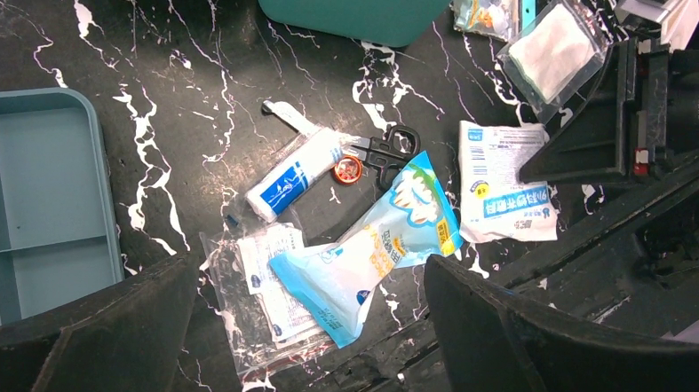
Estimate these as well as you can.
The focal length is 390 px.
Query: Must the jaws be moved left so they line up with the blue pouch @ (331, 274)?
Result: No
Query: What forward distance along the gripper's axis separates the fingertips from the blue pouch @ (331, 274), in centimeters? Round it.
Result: 7 centimeters in the pointing direction.
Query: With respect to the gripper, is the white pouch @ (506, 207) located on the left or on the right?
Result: Right.
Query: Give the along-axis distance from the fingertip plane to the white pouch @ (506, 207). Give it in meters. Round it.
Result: 0.15 meters or so.
